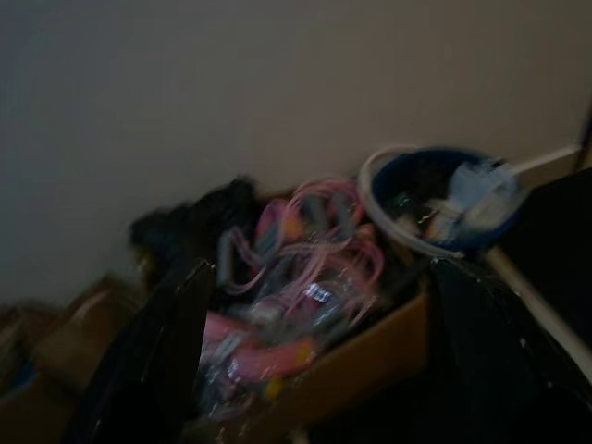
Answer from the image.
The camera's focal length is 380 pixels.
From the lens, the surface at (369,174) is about eighty-seven centimetres away.
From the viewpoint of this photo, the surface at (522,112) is ninety-five centimetres away.
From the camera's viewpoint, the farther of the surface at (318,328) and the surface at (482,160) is the surface at (482,160).
